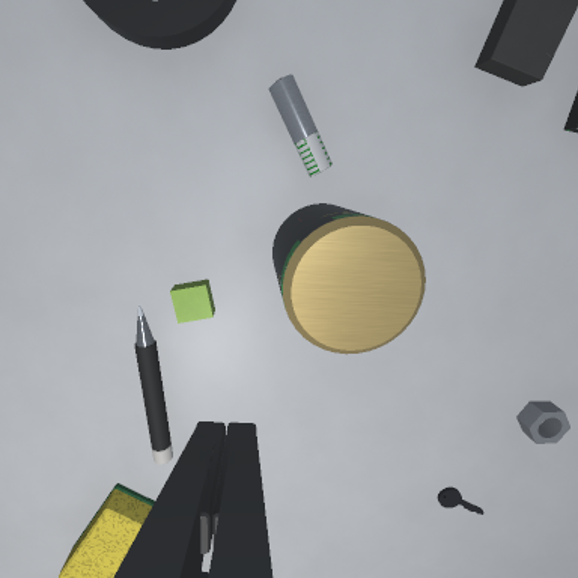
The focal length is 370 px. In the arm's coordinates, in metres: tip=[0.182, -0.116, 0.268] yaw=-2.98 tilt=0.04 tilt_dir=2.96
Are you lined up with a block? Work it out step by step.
Block: pixel (193, 301)
Where the gripper would land: (242, 278)
Offset right in the picture ≈ -0.037 m
Offset up in the picture ≈ -0.014 m
Picture right, in the arm's axes = (cos(yaw), sin(yaw)) = (cos(-2.98), sin(-2.98)) = (-0.987, -0.161)
Picture up, in the arm's axes = (-sin(yaw), cos(yaw)) = (0.161, -0.987)
Move = offset right × picture right + offset up × picture up = -0.037 × (-0.987, -0.161) + (-0.014) × (0.161, -0.987) = (0.034, 0.020) m
Goal = tip + move = (0.182, -0.116) + (0.034, 0.020) = (0.216, -0.096) m
Distance to move = √(0.034² + 0.020²) = 0.039 m
Lined up (within 0.02 m)? 0.039 ≥ 0.02, so no
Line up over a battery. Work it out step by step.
Battery: pixel (300, 125)
Where the gripper would land: (242, 278)
Offset right in the picture ≈ 0.038 m
Offset up in the picture ≈ 0.112 m
Picture right, in the arm's axes = (cos(yaw), sin(yaw)) = (cos(-2.98), sin(-2.98)) = (-0.987, -0.161)
Picture up, in the arm's axes = (-sin(yaw), cos(yaw)) = (0.161, -0.987)
Move = offset right × picture right + offset up × picture up = 0.038 × (-0.987, -0.161) + 0.112 × (0.161, -0.987) = (-0.019, -0.117) m
Goal = tip + move = (0.182, -0.116) + (-0.019, -0.117) = (0.163, -0.233) m
Distance to move = √((-0.019)² + (-0.117)²) = 0.119 m
Lined up before moving (within 0.02 m)? 0.119 ≥ 0.02, so no
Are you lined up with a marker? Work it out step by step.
Marker: pixel (152, 392)
Where the gripper would land: (242, 278)
Offset right in the picture ≈ -0.072 m
Offset up in the picture ≈ -0.094 m
Picture right, in the arm's axes = (cos(yaw), sin(yaw)) = (cos(-2.98), sin(-2.98)) = (-0.987, -0.161)
Picture up, in the arm's axes = (-sin(yaw), cos(yaw)) = (0.161, -0.987)
Move = offset right × picture right + offset up × picture up = -0.072 × (-0.987, -0.161) + (-0.094) × (0.161, -0.987) = (0.056, 0.104) m
Goal = tip + move = (0.182, -0.116) + (0.056, 0.104) = (0.238, -0.012) m
Distance to move = √(0.056² + 0.104²) = 0.118 m
Lined up (within 0.02 m)? 0.118 ≥ 0.02, so no
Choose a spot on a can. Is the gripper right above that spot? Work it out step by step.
Can: pixel (346, 277)
Where the gripper would land: (242, 278)
Offset right in the picture ≈ 0.055 m
Offset up in the picture ≈ 0.031 m
Picture right, in the arm's axes = (cos(yaw), sin(yaw)) = (cos(-2.98), sin(-2.98)) = (-0.987, -0.161)
Picture up, in the arm's axes = (-sin(yaw), cos(yaw)) = (0.161, -0.987)
Move = offset right × picture right + offset up × picture up = 0.055 × (-0.987, -0.161) + 0.031 × (0.161, -0.987) = (-0.049, -0.039) m
Goal = tip + move = (0.182, -0.116) + (-0.049, -0.039) = (0.133, -0.155) m
Distance to move = √((-0.049)² + (-0.039)²) = 0.063 m
Lined up (within 0.02 m)? 0.063 ≥ 0.02, so no
